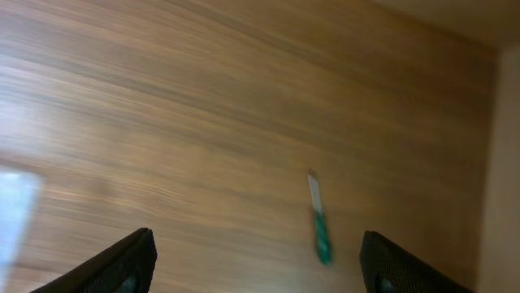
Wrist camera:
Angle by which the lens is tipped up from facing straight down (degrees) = 15
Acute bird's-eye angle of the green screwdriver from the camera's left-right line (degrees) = 78
